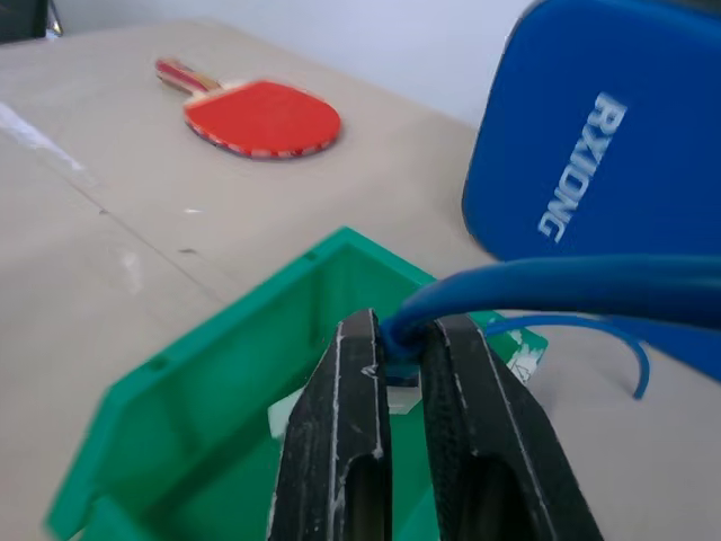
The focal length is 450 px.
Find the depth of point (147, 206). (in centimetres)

36.5 centimetres.

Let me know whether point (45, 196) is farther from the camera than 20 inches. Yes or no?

No.

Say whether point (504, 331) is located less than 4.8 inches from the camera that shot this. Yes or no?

No.

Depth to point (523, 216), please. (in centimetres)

31.6 centimetres.

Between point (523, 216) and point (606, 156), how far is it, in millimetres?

68 millimetres.

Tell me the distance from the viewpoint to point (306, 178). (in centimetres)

41.9 centimetres.

